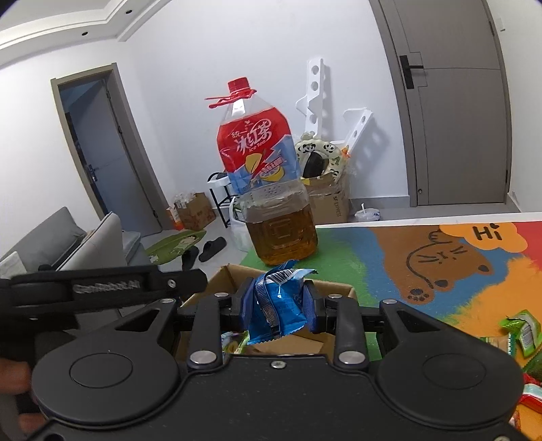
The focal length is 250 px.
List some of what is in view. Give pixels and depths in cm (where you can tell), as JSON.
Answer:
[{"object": "box", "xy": [330, 341]}, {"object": "packet", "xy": [276, 305], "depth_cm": 12.4}]

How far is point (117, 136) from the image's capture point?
2244mm

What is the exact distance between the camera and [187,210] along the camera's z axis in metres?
2.419

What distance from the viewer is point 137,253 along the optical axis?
1359 mm

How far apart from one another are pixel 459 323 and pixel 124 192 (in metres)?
3.122

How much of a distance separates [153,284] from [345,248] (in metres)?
0.343

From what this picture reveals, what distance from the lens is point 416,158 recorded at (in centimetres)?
156.0

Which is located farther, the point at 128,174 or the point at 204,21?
the point at 128,174

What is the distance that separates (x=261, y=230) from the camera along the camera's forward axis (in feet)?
1.282

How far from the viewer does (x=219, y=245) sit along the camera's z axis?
2015 millimetres

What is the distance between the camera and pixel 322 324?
0.312 ft

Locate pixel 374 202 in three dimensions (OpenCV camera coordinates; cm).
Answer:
(74.5, -17.0, 186.9)

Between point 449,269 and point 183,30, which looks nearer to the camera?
point 449,269

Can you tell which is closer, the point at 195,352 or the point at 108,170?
the point at 195,352

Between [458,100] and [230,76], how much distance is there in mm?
1710

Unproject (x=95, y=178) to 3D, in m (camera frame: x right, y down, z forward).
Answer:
(-2.229, -0.552, 2.469)

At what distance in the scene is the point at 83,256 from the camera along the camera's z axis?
347 millimetres

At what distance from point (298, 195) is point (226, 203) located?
2.069m
